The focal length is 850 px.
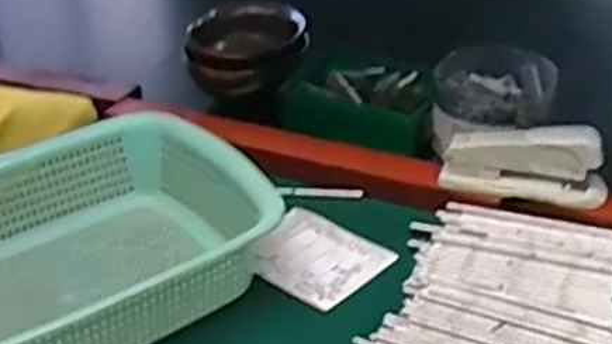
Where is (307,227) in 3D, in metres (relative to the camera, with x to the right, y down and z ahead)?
(0.001, 0.046, 0.707)

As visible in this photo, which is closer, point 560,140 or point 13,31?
point 560,140

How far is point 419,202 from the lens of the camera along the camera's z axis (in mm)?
713

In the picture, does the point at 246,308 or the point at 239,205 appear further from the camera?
the point at 239,205

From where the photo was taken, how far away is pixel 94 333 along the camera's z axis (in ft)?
1.76

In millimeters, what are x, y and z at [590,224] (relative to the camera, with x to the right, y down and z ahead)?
(217, 41, 672)

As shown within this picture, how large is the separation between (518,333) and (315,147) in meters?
0.28

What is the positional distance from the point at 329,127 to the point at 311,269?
20.0cm

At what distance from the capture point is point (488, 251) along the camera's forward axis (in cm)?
65.1

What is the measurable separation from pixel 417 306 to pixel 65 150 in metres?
0.32

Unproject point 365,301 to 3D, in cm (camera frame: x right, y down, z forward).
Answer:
(4.3, 9.5, 62.8)

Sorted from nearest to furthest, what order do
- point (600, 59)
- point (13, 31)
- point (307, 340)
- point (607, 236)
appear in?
point (307, 340) < point (607, 236) < point (600, 59) < point (13, 31)

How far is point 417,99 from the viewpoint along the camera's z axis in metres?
0.79

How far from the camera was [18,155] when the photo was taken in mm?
680

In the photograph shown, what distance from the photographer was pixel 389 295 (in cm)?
63.2

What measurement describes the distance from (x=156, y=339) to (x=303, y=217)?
0.19 meters

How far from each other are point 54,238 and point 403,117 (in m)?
0.33

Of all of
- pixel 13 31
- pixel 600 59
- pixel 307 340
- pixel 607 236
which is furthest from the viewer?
pixel 13 31

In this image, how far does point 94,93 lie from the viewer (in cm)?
91.7

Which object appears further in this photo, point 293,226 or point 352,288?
point 293,226

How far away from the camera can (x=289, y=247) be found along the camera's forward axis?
0.69 meters

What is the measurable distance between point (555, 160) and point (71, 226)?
394 millimetres

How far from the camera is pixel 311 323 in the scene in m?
0.61
